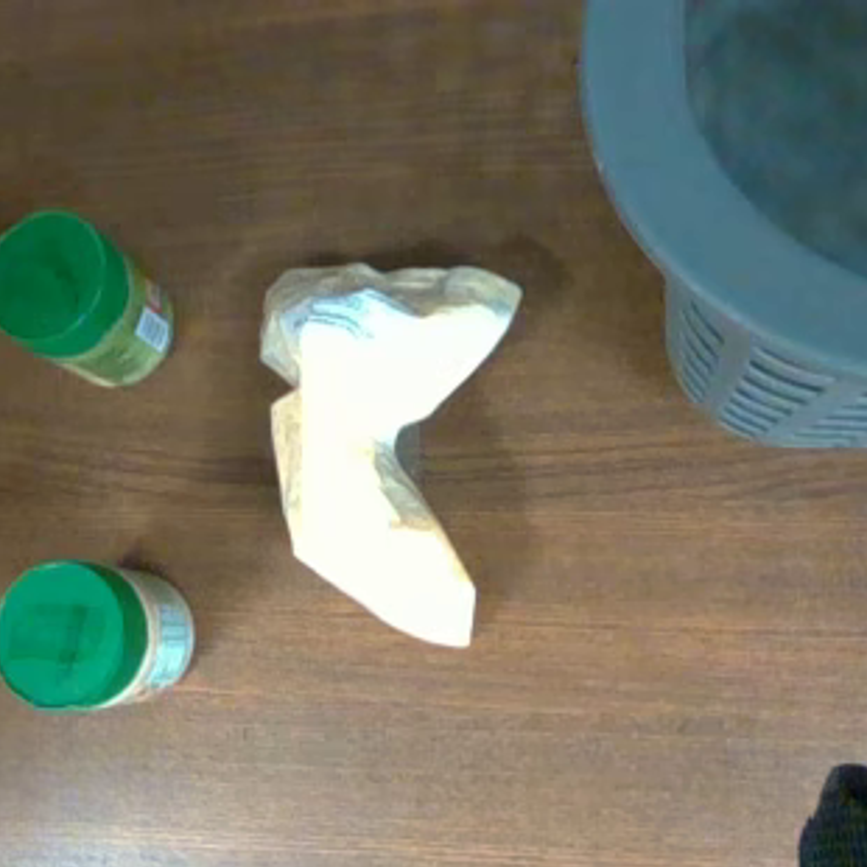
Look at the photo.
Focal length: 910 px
Prompt: How wide does the hand have to open to take the green-lidded jar at pixel (76, 303) in inches?
Response: Looks like 2.5 inches.

Prompt: How long is the green-lidded jar at pixel (76, 303), measured along its longest visible side in inches?
Response: Estimated 3.8 inches.

